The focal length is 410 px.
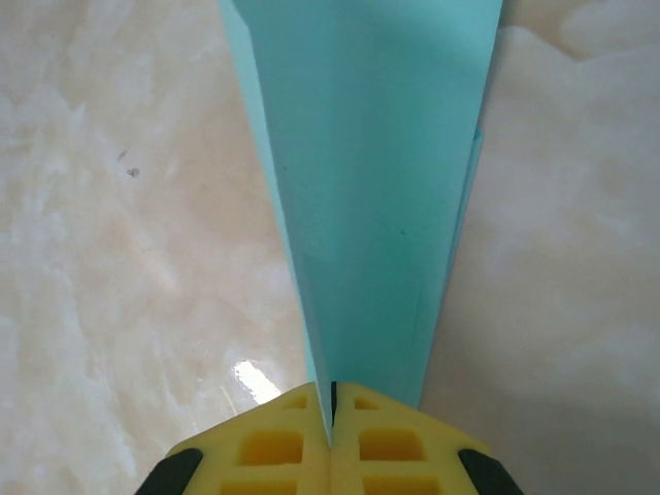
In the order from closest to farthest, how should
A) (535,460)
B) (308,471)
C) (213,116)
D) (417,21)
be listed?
1. (308,471)
2. (535,460)
3. (417,21)
4. (213,116)

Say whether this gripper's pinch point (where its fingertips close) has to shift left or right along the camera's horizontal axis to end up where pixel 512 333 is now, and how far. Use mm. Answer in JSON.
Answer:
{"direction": "right", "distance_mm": 39}

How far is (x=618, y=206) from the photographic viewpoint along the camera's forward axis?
84 mm

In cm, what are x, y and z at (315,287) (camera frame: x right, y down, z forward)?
(-0.4, 0.9, 10.5)

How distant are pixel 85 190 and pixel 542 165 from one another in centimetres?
14.9

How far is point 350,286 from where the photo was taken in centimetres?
10.2

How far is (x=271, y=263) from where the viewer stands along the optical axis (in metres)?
0.112

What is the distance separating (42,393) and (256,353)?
8.5 centimetres

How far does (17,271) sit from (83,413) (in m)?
0.065

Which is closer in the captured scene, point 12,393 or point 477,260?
point 477,260

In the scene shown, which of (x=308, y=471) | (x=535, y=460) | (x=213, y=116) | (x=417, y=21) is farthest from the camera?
(x=213, y=116)

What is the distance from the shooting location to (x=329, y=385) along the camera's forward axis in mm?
88

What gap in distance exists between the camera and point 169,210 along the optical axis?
0.130m

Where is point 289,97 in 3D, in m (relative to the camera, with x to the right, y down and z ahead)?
(-0.012, -0.046, 0.119)

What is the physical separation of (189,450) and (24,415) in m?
0.114

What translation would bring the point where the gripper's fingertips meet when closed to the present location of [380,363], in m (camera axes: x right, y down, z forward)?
(0.011, -0.009, 0.002)

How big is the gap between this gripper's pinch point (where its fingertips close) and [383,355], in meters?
0.016

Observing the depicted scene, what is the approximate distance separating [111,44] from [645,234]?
0.185 m

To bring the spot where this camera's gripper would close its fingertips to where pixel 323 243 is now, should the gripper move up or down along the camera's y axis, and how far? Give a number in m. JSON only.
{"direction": "up", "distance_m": 0.037}

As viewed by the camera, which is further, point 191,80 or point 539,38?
point 191,80

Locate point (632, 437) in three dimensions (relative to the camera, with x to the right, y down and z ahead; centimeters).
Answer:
(5.7, 3.5, 7.6)

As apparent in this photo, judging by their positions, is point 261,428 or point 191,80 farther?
point 191,80

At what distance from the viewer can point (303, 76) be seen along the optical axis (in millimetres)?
119

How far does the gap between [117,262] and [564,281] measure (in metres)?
0.130

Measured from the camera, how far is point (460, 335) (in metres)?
0.091

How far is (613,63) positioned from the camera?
0.089m

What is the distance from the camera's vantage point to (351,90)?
0.111m
